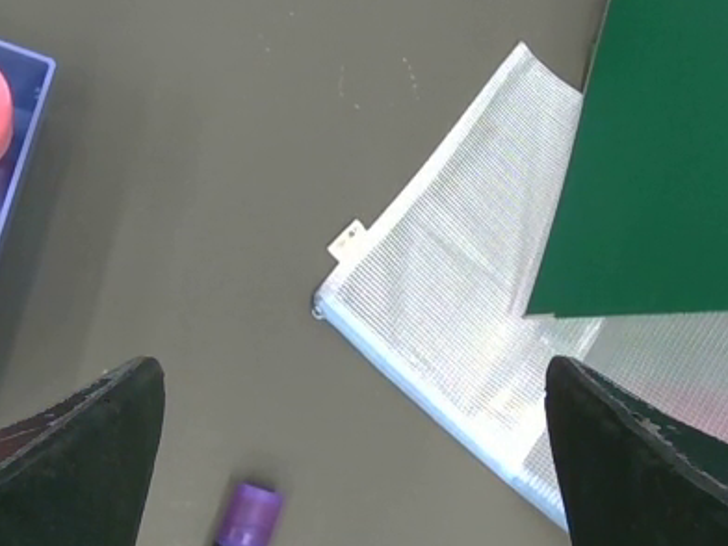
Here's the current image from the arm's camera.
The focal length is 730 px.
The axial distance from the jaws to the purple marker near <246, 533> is 5.4 centimetres.
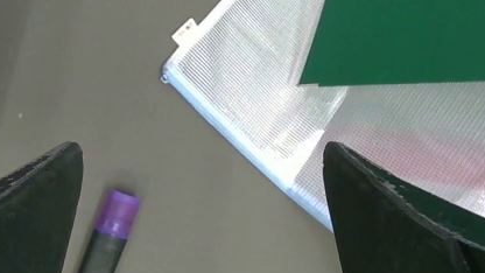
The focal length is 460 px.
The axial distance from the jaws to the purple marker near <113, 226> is 6.2 centimetres.
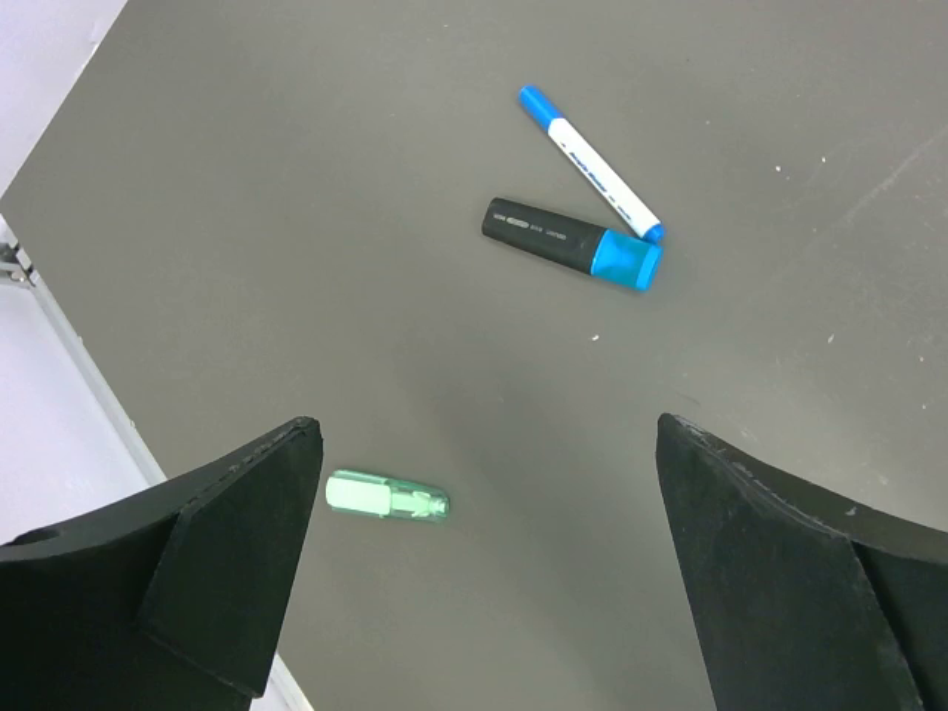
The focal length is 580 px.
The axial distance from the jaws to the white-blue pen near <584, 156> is 22.1 centimetres.
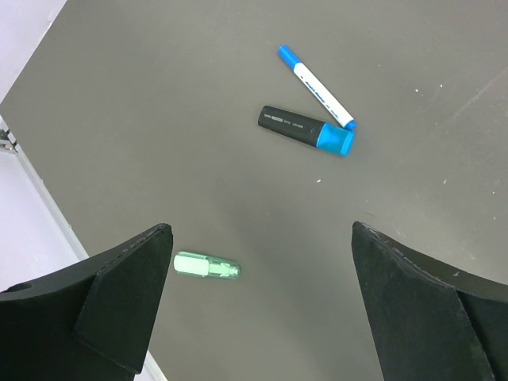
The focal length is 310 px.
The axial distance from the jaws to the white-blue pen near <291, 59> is 24.7 centimetres.
